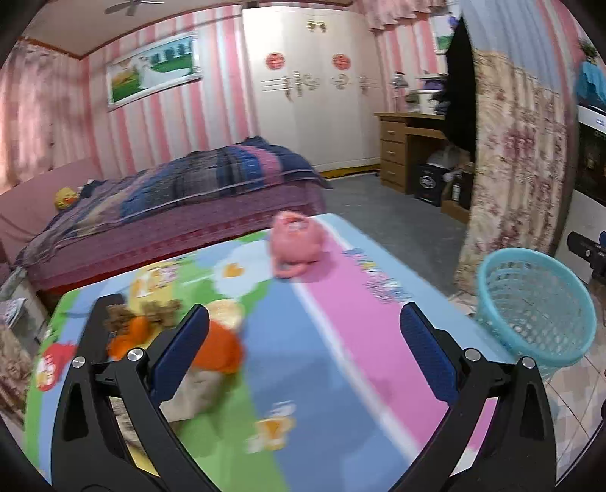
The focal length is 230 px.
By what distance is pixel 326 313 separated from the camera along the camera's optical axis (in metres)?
0.276

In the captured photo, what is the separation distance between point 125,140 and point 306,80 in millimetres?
2335

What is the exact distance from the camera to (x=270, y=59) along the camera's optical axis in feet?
6.028

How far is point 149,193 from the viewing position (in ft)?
3.157

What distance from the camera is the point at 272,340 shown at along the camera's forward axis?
0.250 m

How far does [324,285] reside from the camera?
1.054ft

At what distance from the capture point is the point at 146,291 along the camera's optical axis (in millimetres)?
335

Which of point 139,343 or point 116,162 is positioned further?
point 116,162

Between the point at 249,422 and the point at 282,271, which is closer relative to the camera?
the point at 249,422

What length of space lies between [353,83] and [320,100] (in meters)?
0.475

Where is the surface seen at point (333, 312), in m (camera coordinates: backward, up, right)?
(-0.275, -0.087, 0.038)

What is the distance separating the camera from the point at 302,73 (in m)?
2.004

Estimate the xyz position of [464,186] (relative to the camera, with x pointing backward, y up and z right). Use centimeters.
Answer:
(-134.1, 38.7, 114.5)

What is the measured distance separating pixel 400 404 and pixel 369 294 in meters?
0.152

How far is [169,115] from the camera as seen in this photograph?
2223 mm

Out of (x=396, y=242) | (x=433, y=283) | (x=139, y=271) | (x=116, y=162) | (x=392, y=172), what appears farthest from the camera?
(x=116, y=162)

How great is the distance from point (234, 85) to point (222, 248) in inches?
109.98

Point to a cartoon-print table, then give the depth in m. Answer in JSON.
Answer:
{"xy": [322, 379], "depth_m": 0.201}
